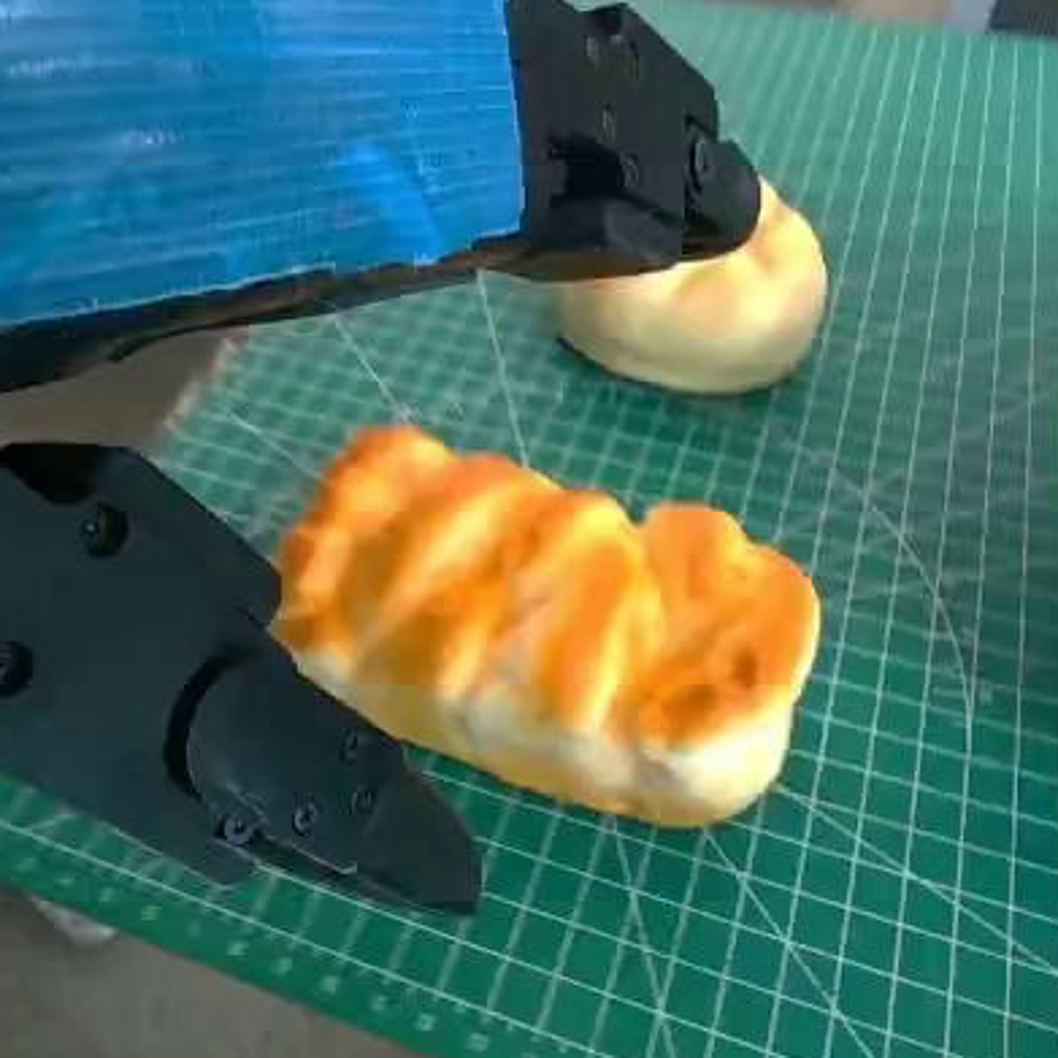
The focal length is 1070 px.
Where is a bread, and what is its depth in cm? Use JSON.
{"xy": [612, 661], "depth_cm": 19.0}
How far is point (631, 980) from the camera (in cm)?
18.8
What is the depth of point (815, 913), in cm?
19.5
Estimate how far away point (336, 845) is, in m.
0.098
